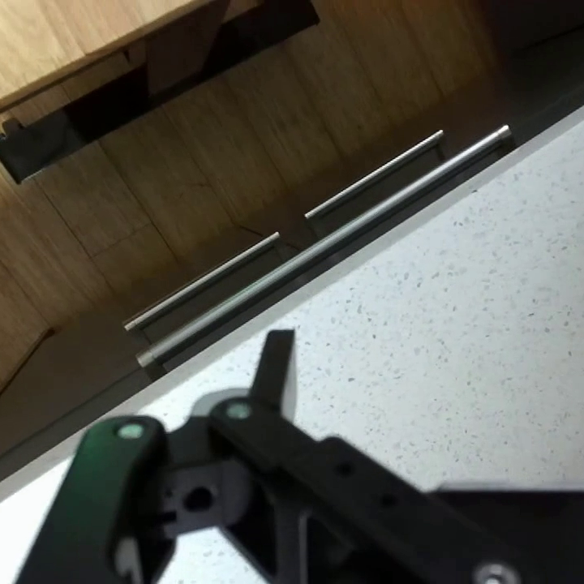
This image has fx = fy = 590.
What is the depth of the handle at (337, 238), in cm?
44.6
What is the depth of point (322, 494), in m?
0.086
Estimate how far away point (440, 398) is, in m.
0.406
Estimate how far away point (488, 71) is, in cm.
126.5
